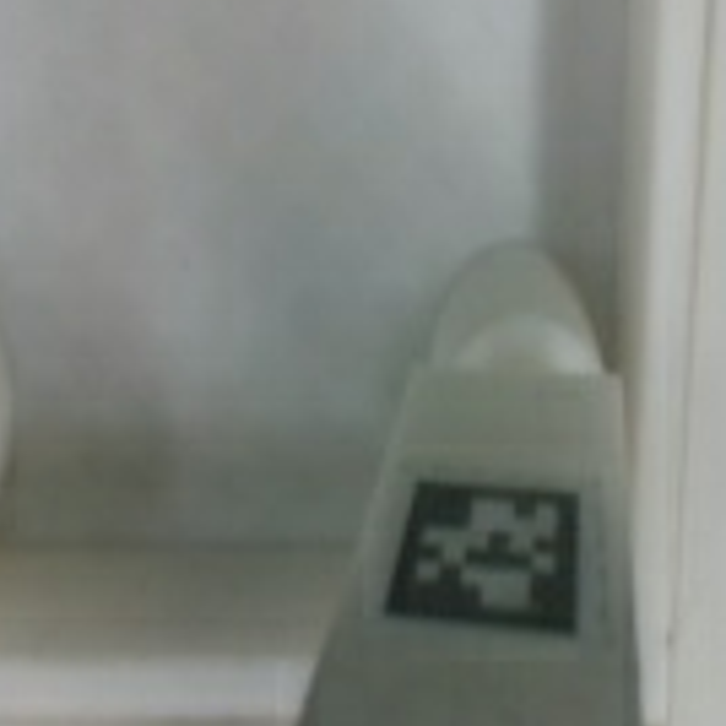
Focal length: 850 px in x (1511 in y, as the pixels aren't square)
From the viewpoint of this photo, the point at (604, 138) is 15.4 centimetres away.
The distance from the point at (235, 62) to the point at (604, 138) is 6.8 centimetres.
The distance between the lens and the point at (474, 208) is 15.9 centimetres.
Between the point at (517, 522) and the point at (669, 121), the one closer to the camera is the point at (517, 522).
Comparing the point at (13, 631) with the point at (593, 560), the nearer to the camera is the point at (593, 560).
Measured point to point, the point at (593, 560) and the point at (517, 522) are 0.9 centimetres apart.
